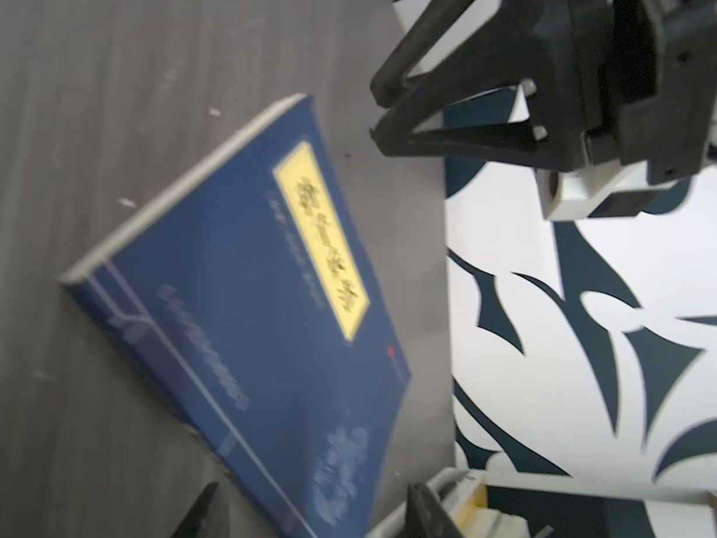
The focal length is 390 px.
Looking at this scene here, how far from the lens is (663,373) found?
428mm

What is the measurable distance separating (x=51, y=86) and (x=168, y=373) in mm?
76

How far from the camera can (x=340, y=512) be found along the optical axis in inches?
7.17

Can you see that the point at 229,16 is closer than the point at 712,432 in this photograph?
Yes

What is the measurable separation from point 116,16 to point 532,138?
0.15m

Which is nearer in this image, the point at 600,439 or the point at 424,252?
the point at 424,252

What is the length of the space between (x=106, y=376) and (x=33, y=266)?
32 mm

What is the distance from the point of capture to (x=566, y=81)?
0.415ft

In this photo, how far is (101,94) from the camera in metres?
0.11

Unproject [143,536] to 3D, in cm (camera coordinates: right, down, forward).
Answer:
(-6.1, 7.1, 10.4)

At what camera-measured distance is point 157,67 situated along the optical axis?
12.6 cm

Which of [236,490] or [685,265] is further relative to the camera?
[685,265]

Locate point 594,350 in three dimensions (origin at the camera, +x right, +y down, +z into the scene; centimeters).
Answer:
(25.6, 8.5, 45.5)

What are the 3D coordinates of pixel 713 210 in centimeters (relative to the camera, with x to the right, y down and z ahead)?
(36.5, -5.6, 44.4)

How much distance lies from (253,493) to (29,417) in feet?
0.25

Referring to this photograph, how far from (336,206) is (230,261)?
83mm

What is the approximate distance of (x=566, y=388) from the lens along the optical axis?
0.46m

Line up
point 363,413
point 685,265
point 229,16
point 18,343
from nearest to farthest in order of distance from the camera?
point 18,343 < point 229,16 < point 363,413 < point 685,265

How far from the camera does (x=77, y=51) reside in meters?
0.10

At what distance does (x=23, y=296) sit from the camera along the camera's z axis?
0.274 ft

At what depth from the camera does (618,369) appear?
1.453 ft

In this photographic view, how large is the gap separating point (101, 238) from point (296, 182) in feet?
0.28

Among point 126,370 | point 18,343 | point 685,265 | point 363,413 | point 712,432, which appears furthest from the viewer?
point 685,265
